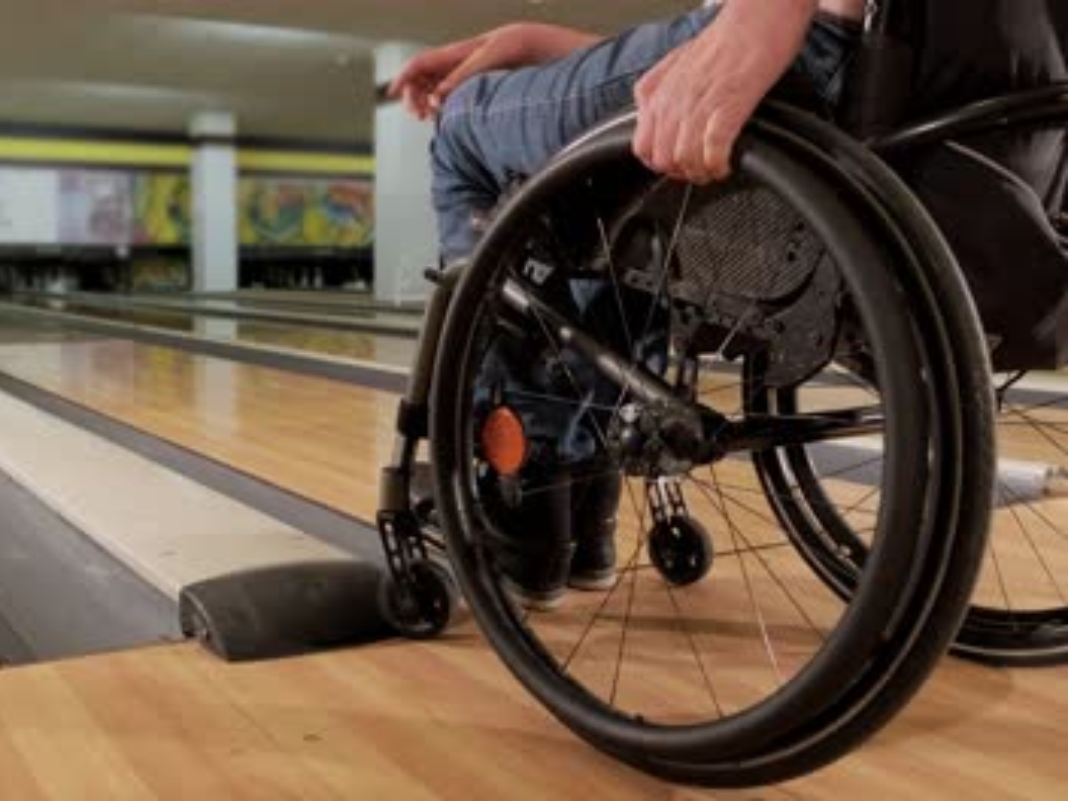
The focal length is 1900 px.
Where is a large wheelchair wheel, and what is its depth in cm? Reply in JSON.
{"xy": [693, 435], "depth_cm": 174.2}
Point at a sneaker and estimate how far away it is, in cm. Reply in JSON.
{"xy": [596, 535], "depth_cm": 220.9}
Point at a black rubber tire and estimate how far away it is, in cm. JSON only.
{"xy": [917, 511], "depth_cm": 149.0}
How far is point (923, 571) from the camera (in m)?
1.491
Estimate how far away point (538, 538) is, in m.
2.069
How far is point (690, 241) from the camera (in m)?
1.729
